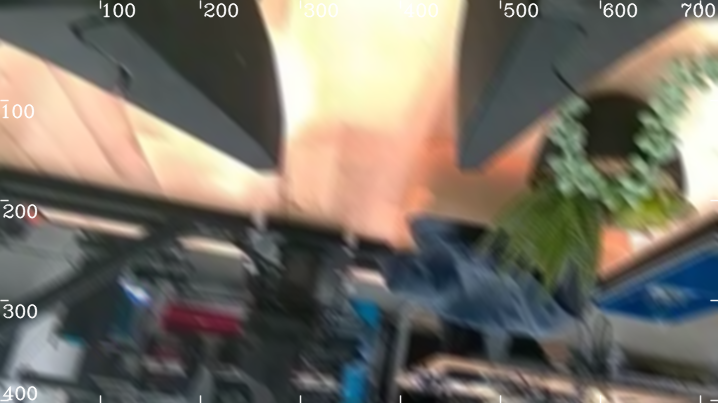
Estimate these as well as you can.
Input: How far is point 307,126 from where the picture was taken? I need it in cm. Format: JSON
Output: {"estimate_cm": 53.7}
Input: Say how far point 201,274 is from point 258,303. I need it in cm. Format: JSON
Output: {"estimate_cm": 297.7}
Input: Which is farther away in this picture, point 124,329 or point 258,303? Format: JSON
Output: {"estimate": "point 124,329"}
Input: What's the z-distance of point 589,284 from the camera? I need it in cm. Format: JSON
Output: {"estimate_cm": 39.9}
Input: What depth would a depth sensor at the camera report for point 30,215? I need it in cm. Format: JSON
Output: {"estimate_cm": 80.3}
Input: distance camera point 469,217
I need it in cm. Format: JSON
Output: {"estimate_cm": 50.7}
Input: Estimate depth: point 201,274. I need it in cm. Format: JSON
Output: {"estimate_cm": 361.2}
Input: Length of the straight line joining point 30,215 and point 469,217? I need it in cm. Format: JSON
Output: {"estimate_cm": 56.4}
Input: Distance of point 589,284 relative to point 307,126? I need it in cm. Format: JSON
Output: {"estimate_cm": 26.1}
